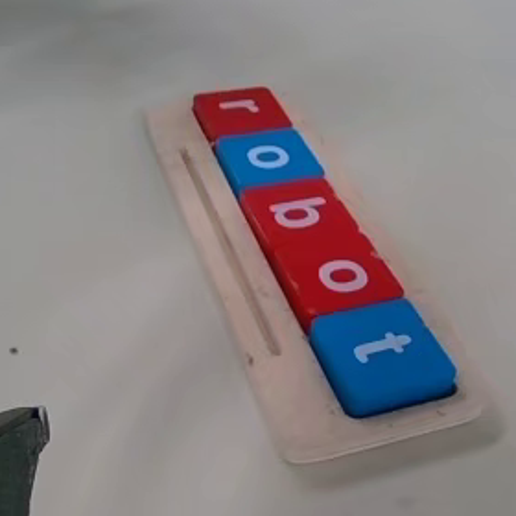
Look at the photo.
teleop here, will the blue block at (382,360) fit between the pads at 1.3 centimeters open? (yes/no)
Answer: no
